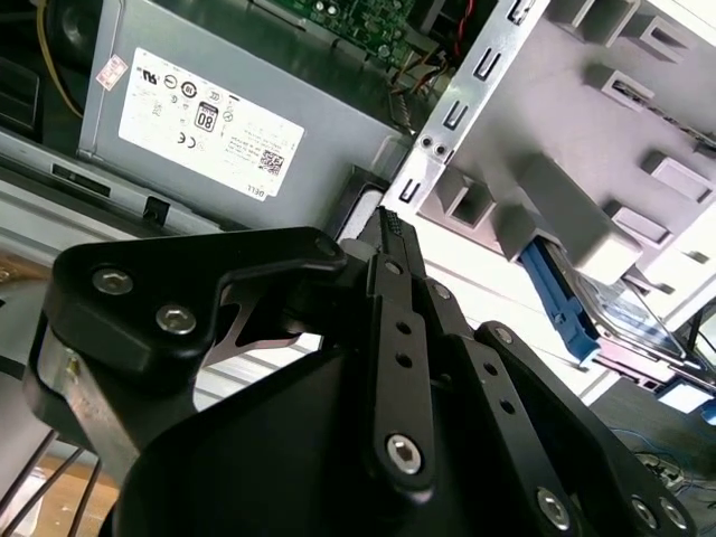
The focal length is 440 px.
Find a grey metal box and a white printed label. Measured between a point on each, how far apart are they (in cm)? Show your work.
Grey metal box: pixel (235, 45), depth: about 18.3 cm
White printed label: pixel (177, 114), depth: about 19.8 cm
Gap in the image plane: about 3.8 cm
Depth gap = 19.8 - 18.3 = 1.5 cm
Straight-line distance = sqrt(gap in the image plane^2 + depth gap^2) = sqrt(3.8^2 + 1.5^2) = 4.1 cm
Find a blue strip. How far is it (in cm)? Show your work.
Location: (563, 308)
Edges: (544, 309), (569, 296)
Apparent span = sqrt((569 - 544)^2 + (309 - 296)^2) = 28 px
Physical span: about 1.9 cm
Distance = focal length * physical span / apparent span = 440 * 1.9 / 28 = 29.9 cm
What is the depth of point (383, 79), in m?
0.31
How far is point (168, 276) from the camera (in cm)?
8.2
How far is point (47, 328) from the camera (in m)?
0.08
